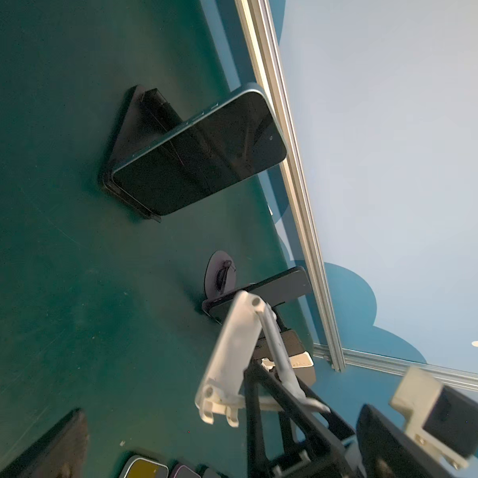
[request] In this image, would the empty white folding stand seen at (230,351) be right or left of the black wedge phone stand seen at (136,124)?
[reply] right
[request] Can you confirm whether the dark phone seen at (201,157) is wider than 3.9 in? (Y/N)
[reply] N
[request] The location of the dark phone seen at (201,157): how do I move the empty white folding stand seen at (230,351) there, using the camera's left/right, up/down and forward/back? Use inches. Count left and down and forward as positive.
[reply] (1.0, -6.2, -1.1)
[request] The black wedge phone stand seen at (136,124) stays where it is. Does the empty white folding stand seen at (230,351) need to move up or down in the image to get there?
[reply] up
